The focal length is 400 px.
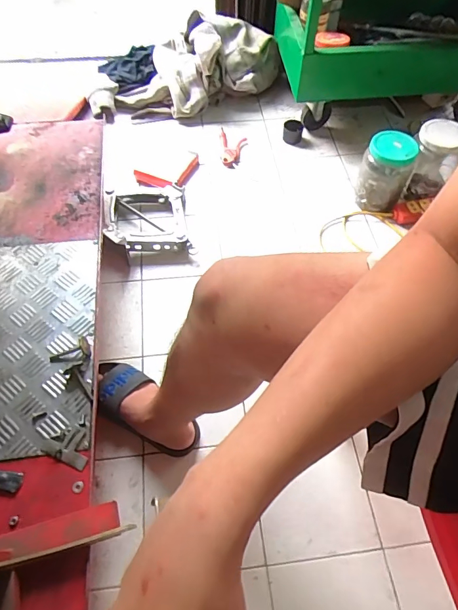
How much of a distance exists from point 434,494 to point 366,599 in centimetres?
41.2

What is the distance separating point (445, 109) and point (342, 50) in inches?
17.04

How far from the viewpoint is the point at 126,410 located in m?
0.713

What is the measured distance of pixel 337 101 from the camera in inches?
45.31

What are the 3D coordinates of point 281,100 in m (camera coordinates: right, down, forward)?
(0.167, -0.647, 1.267)

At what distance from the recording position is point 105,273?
91.9 cm

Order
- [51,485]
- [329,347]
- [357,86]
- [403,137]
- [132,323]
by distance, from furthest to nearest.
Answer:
[357,86]
[403,137]
[132,323]
[51,485]
[329,347]

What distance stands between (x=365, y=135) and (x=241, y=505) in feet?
4.401

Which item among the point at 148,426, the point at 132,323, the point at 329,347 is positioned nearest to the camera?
the point at 329,347

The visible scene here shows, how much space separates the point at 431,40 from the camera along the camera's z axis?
3.466 feet

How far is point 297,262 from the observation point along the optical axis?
0.339 meters

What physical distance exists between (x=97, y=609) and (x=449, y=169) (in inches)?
45.88

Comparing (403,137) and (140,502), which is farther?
(403,137)

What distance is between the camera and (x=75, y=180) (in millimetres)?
843

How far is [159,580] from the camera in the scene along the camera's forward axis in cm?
20.3

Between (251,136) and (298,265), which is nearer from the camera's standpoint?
(298,265)

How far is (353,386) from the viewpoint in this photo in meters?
0.234

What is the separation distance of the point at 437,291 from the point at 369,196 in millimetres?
859

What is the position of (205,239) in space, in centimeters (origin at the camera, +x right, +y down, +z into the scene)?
(-5.8, -15.8, 97.0)

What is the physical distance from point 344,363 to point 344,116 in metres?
1.177

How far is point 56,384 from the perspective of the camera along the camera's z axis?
61.6 centimetres

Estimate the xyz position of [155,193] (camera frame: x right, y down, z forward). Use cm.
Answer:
(-19.0, -28.8, 103.2)

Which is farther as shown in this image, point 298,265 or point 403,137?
point 403,137
